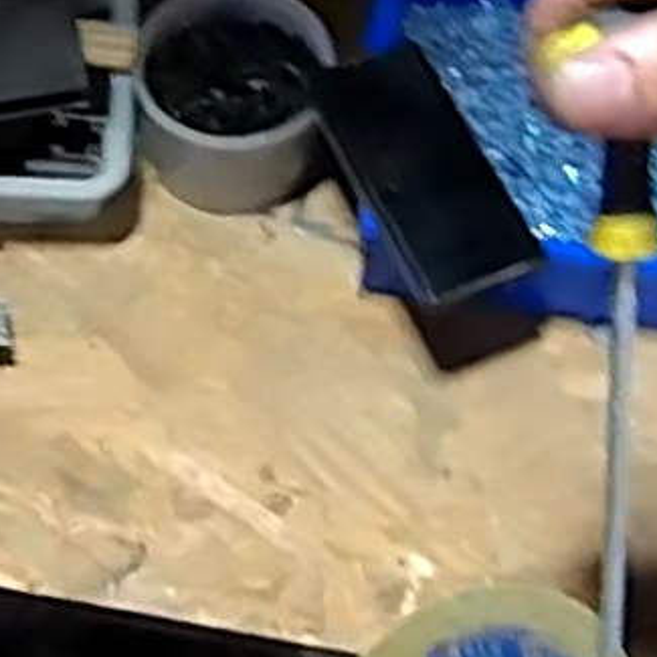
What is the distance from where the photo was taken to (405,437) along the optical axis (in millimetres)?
754

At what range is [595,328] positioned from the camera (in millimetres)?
776

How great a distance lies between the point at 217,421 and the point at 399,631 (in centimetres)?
35.6

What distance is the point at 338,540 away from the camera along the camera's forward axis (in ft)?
2.365

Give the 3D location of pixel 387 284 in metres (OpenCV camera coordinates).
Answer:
(0.035, -0.027, 0.776)

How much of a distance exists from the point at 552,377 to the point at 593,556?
0.351 feet

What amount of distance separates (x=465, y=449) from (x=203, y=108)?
25.2 cm

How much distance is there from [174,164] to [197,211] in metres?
0.036

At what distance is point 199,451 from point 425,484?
0.428 feet

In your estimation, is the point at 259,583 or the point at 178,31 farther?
the point at 178,31

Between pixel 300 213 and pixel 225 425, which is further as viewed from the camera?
pixel 300 213

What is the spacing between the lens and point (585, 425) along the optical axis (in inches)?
30.23

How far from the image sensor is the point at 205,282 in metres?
0.778

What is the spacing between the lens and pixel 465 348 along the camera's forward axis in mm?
771

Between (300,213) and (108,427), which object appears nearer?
(108,427)

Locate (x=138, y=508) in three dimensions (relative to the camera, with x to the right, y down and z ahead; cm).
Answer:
(-10.7, 10.1, 71.7)

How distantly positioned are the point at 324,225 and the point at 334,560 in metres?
0.215

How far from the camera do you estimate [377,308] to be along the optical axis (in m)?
0.773

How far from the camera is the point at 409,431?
29.72 inches

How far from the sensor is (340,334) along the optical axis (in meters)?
0.767

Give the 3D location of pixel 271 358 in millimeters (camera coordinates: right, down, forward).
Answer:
(-34, 18, 758)
